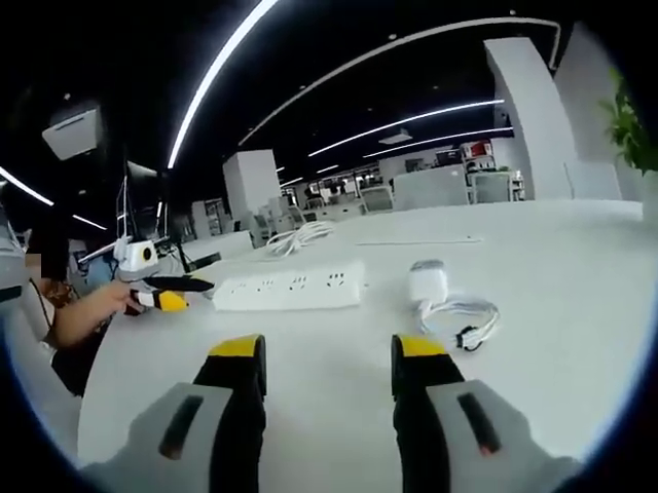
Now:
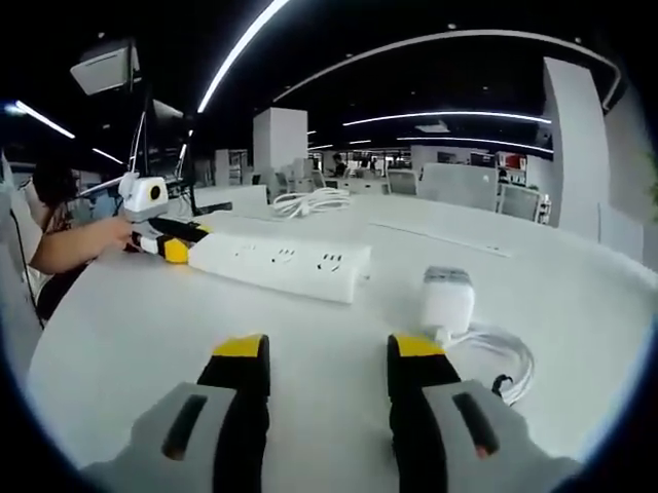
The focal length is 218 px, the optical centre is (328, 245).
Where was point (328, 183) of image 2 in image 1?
[306, 216]
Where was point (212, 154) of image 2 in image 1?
[189, 208]
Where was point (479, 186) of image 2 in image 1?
[450, 183]
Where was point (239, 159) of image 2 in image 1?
[215, 209]
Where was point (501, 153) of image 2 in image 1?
[465, 145]
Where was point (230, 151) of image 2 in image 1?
[206, 202]
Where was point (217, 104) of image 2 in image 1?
[185, 157]
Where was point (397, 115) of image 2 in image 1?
[359, 134]
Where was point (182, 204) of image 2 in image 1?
[173, 262]
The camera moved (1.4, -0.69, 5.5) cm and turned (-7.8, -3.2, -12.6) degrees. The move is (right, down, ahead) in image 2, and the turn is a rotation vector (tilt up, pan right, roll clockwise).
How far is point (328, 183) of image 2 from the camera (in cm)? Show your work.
In image 1: (306, 216)
Lens distortion: small
Without the rotation = (306, 216) rotated by (7.8, 3.2, 12.6) degrees = (328, 183)
Shift in x = 328 − 328 = 0 px, too small to triangulate
Depth ≈ 346.8 cm
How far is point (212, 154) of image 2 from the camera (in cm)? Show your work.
In image 1: (189, 208)
Lens distortion: too large to triangulate
Depth ≈ 488.6 cm
